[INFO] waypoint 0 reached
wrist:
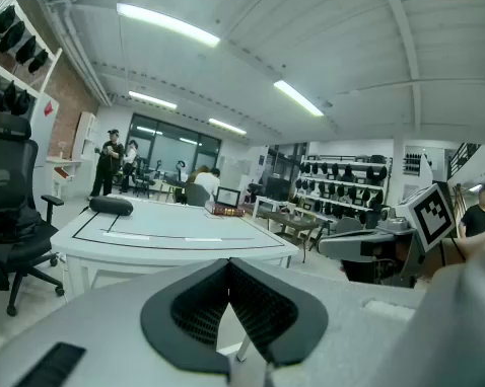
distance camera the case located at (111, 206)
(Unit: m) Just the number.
0.45

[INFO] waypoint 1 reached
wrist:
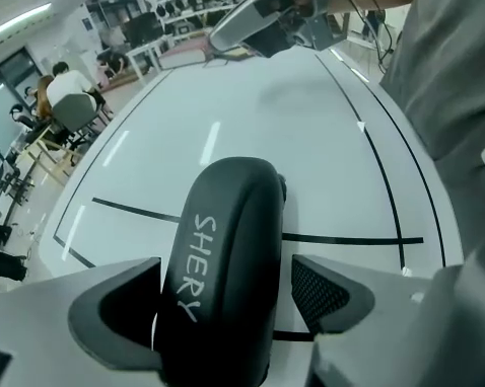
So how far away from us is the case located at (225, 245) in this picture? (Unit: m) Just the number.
0.07

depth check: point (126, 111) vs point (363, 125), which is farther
point (126, 111)

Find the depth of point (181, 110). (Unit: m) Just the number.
0.23

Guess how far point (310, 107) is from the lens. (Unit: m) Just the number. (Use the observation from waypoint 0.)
2.38

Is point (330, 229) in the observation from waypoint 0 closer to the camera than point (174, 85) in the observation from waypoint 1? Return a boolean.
false

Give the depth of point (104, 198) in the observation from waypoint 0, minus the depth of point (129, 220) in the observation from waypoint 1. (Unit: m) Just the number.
0.30

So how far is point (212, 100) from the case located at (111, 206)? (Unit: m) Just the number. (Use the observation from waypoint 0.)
3.97

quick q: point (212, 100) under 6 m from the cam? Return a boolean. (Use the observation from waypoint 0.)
true

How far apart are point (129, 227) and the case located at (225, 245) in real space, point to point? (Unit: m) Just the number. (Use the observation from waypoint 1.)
0.13

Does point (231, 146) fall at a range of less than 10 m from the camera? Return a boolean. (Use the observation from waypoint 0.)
true

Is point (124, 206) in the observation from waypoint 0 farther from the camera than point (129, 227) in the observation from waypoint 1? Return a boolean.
true

